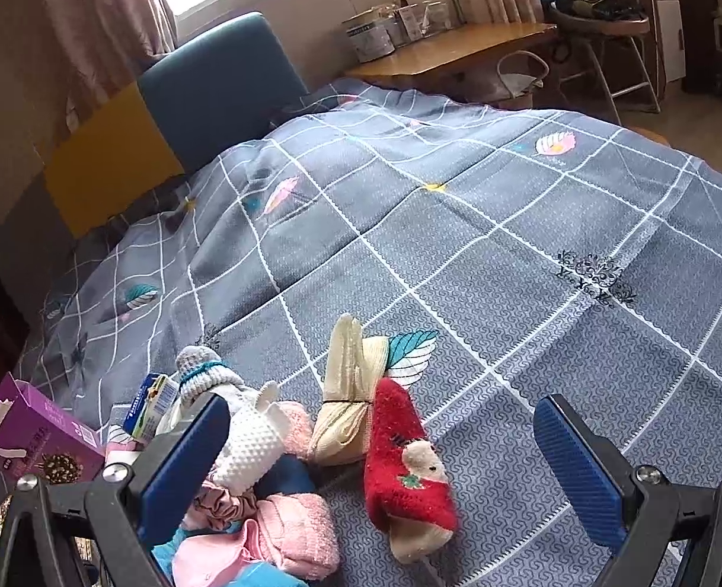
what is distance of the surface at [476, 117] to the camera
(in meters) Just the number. 0.599
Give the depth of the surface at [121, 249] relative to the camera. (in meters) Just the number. 0.639
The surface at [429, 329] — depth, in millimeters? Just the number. 279
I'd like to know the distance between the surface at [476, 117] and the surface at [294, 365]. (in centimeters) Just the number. 55.5
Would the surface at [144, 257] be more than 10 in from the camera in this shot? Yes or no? yes
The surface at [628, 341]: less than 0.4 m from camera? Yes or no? yes
